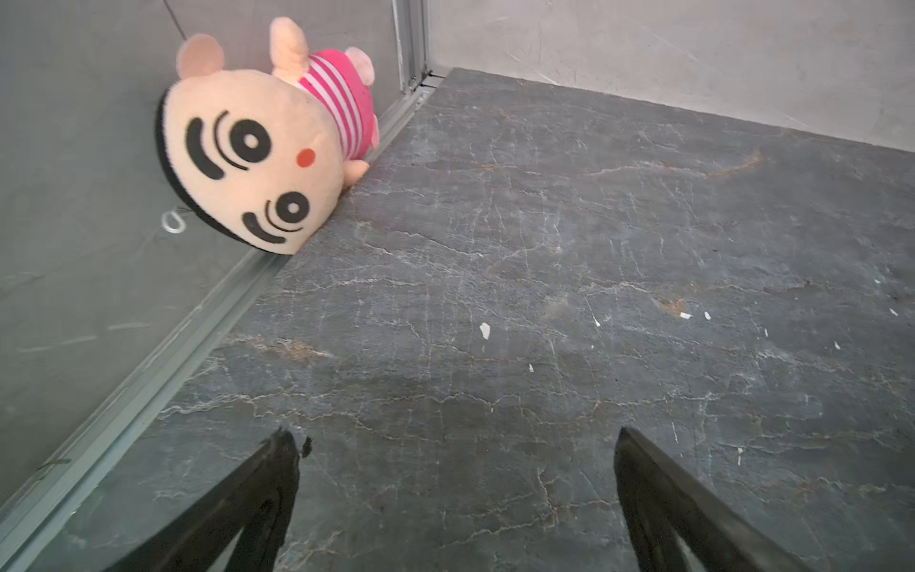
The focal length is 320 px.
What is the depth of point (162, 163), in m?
0.193
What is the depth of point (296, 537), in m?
0.144
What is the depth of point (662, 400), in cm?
17.7
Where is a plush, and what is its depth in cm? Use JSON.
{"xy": [265, 141], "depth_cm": 19.8}
